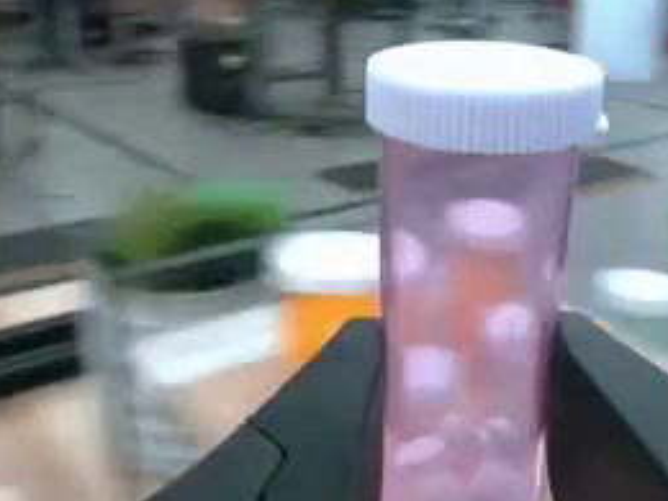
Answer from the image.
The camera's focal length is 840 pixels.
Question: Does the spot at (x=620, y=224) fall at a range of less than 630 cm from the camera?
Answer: Yes.

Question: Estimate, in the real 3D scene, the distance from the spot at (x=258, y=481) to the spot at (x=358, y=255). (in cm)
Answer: 24.6

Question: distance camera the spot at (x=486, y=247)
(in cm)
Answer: 9.2

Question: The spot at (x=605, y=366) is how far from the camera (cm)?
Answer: 8.7

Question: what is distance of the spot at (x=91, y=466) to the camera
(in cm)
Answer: 54.4

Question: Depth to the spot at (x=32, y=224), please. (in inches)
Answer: 134.0

